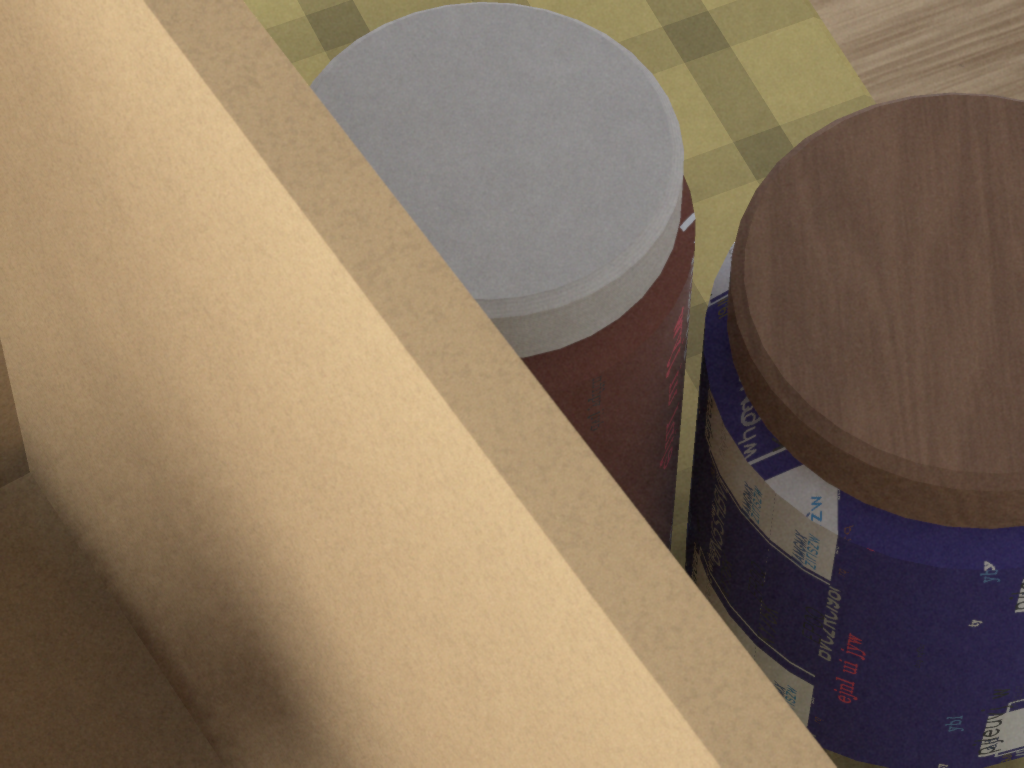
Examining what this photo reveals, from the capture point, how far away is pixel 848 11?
5.040 ft

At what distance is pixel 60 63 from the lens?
45.4 centimetres

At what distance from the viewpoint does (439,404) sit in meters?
0.37

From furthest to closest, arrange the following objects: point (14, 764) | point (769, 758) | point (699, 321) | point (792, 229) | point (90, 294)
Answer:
point (699, 321) → point (14, 764) → point (792, 229) → point (90, 294) → point (769, 758)

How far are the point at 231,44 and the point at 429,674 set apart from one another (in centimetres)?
8.8

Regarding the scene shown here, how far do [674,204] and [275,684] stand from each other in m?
0.10

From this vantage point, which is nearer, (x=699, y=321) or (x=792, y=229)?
(x=792, y=229)

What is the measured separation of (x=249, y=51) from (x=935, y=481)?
160mm

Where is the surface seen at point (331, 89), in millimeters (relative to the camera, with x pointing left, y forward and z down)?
(28, 515, -45)

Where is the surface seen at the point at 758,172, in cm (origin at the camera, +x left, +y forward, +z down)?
(-4.9, 66.4, -4.2)

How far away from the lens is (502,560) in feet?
1.25

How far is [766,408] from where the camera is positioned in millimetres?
530

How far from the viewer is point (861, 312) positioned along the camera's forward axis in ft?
1.74

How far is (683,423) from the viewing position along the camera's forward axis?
63.1 centimetres

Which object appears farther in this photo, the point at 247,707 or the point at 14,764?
the point at 14,764

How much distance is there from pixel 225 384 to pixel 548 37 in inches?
3.72

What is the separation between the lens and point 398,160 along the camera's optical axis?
50.7cm

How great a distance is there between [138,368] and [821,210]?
0.381ft

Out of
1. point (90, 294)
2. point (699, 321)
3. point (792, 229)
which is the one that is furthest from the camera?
point (699, 321)

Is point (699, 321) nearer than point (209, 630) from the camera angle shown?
No

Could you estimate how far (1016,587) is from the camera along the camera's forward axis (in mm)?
532

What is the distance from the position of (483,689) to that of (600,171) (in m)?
0.12

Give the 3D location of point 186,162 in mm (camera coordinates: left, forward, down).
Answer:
(41, 420, -28)
